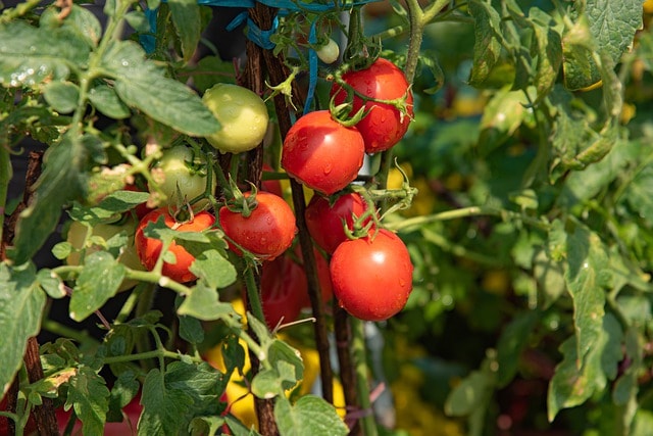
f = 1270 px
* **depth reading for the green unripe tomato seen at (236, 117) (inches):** 32
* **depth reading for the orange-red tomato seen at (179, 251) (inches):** 31
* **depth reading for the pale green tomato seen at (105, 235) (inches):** 35
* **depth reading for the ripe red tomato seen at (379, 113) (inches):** 33
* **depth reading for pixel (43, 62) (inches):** 28
